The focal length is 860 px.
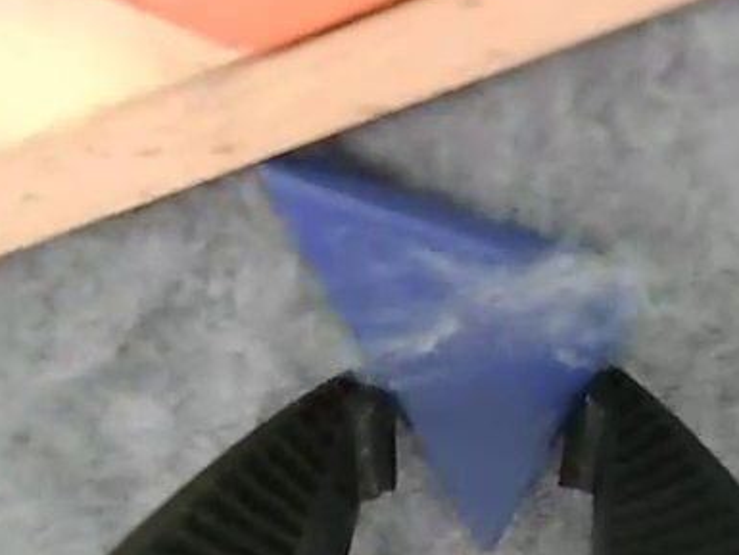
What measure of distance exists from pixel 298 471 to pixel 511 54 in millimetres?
53

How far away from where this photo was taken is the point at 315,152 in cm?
10.5

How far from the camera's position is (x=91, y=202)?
0.341ft

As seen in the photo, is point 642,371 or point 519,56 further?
point 642,371

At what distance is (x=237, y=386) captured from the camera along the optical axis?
0.125 m

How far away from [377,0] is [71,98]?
0.040 metres

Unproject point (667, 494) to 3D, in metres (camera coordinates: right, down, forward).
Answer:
(0.034, 0.025, 0.096)

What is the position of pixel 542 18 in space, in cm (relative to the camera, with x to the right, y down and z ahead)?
(1.8, -2.7, 8.7)

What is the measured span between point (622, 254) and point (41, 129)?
7.2cm

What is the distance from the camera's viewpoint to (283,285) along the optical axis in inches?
4.56

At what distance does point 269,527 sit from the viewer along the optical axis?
96 mm

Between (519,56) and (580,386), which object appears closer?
(519,56)

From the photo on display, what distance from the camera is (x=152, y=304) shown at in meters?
0.120

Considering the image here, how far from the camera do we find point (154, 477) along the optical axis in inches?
5.30

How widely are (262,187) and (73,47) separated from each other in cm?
2.6

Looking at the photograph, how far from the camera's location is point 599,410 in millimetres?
108

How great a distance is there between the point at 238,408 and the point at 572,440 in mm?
47

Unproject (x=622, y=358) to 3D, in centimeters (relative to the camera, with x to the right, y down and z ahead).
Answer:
(3.4, 1.1, 11.3)

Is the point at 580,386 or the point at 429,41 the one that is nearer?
the point at 429,41

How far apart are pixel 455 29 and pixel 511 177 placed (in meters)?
0.022

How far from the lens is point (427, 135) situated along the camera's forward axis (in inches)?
4.06
